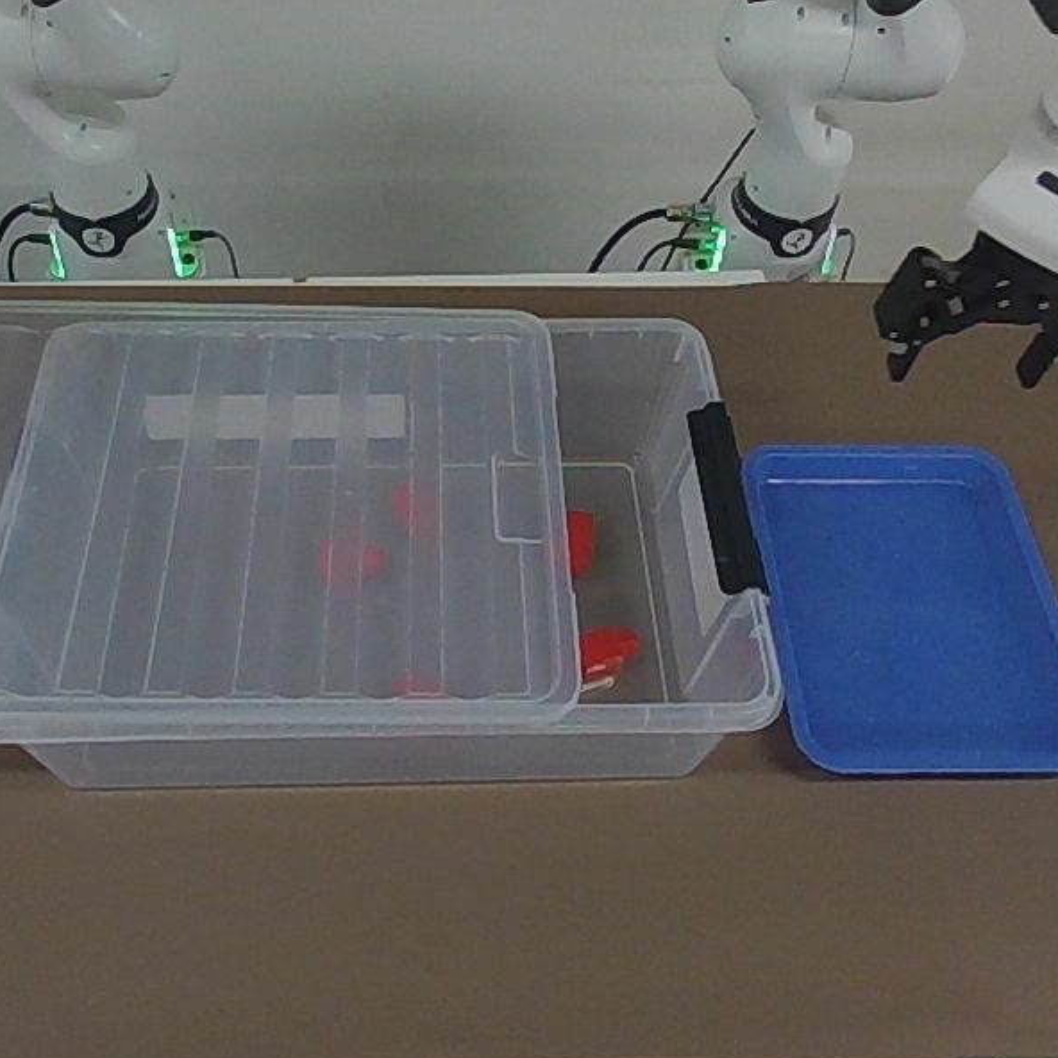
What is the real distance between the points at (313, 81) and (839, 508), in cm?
111.1
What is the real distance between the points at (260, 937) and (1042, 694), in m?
0.692
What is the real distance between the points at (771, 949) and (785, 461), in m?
0.457
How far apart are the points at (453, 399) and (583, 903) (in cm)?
41.6
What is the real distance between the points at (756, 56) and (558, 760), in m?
0.737
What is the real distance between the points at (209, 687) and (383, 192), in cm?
133.5
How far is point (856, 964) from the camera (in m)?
0.832
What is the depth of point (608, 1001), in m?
0.812
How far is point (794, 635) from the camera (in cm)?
97.7
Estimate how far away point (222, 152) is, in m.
1.836
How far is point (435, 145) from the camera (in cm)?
184.2
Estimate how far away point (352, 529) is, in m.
0.841
